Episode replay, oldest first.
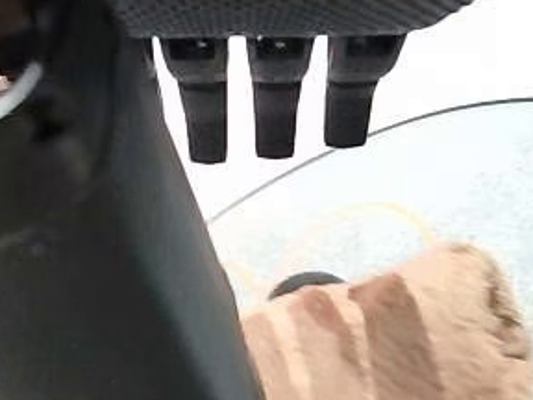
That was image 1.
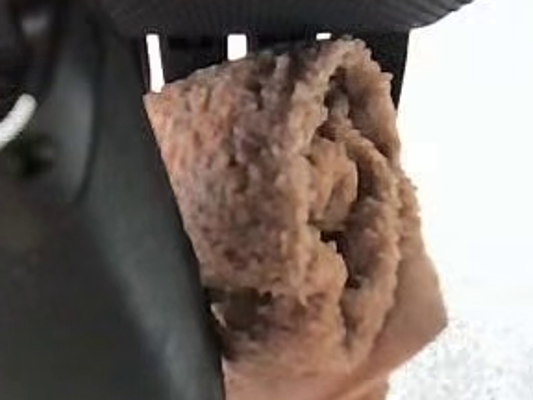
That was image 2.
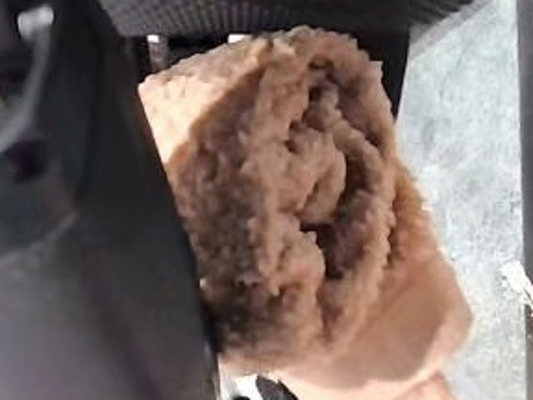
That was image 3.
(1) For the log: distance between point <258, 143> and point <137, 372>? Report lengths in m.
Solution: about 0.038 m
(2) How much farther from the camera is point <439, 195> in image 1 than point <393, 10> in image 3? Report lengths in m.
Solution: 0.723 m
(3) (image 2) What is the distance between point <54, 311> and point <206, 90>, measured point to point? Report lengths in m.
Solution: about 0.043 m
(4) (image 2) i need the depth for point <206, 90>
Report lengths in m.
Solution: about 0.088 m
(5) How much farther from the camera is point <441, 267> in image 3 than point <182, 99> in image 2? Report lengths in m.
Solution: 0.024 m
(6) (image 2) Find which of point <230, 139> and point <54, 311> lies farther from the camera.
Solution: point <230, 139>
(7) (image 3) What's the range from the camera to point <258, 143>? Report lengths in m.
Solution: about 0.086 m
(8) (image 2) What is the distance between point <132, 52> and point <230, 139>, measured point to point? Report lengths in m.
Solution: about 0.019 m
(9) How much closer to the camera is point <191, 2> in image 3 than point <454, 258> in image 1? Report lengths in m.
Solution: 0.141 m
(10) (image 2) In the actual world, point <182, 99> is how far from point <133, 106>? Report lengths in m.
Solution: about 0.028 m
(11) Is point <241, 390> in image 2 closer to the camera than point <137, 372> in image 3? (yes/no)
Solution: no
